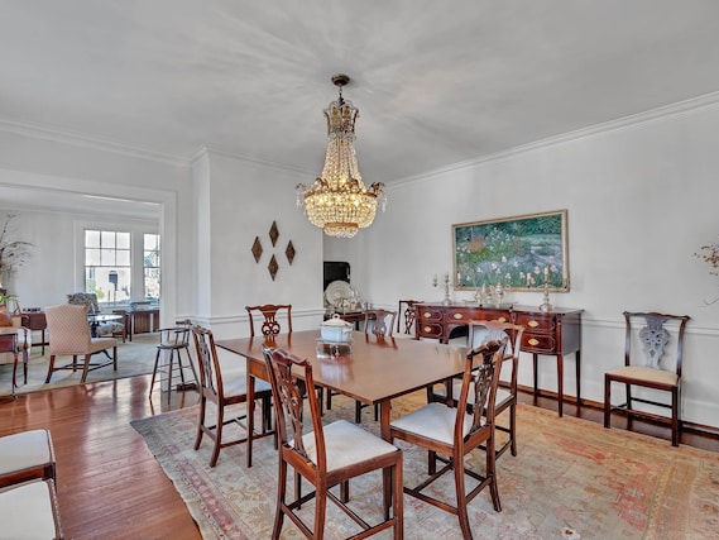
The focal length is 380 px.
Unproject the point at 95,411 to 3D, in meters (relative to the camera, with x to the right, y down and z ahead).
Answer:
(-2.51, 1.34, 3.59)

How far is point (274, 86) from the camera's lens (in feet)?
9.36

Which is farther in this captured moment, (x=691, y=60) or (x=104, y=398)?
(x=104, y=398)

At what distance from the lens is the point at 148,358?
589 cm

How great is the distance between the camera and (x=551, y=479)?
2388 millimetres

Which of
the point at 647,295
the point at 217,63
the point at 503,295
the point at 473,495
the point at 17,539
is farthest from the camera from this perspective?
the point at 503,295

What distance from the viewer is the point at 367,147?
4216 mm

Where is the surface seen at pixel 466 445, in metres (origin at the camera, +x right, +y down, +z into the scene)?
(0.54, 0.88, 1.91)

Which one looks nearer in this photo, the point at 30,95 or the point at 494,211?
the point at 30,95

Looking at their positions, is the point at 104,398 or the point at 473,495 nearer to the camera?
the point at 473,495

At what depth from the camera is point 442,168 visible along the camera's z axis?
5.01 m

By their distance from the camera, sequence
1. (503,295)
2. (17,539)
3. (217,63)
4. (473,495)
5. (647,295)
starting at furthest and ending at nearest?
(503,295) > (647,295) > (217,63) > (473,495) > (17,539)

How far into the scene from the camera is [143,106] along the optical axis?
125 inches

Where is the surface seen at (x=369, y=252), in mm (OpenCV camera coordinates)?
(160, -286, 6132)

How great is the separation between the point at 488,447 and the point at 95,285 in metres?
8.76

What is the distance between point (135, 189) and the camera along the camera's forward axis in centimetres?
421

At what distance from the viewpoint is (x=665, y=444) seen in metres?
2.91

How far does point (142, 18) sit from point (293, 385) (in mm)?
2125

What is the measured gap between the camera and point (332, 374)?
2024 millimetres

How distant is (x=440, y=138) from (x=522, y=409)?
2.80 meters

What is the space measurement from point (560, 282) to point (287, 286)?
3.15 m

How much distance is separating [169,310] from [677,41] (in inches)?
198

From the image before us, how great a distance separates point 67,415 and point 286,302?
8.00 ft
